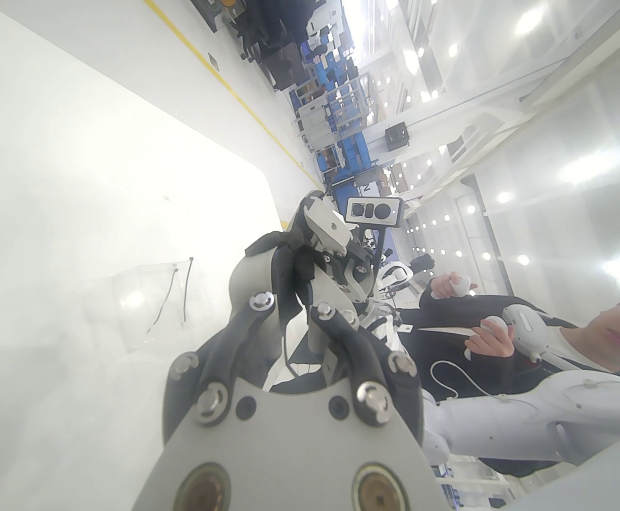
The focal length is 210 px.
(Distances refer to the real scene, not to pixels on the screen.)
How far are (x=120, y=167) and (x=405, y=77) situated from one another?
709.6cm

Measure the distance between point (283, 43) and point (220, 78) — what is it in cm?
175.3

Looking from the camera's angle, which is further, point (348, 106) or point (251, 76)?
point (348, 106)

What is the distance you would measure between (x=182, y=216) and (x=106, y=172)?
115mm

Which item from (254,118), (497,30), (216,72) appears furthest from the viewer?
(497,30)

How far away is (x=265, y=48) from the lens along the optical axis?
319.5cm

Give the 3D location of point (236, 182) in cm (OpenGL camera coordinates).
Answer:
(-16.6, 19.4, -58.3)

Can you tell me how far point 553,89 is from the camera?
4.08m

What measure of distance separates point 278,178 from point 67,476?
299.9cm

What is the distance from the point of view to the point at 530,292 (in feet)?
16.02

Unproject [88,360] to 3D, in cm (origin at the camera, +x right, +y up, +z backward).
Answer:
(-20.9, -10.6, -21.5)

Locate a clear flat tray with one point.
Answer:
[135, 309]

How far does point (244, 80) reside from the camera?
2769 millimetres

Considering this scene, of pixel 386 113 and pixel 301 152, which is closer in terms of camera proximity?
pixel 301 152

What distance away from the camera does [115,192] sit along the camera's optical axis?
0.943 feet

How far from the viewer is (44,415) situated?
0.18 m

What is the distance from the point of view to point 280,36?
2.93 meters

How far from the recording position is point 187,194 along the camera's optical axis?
40.6 cm
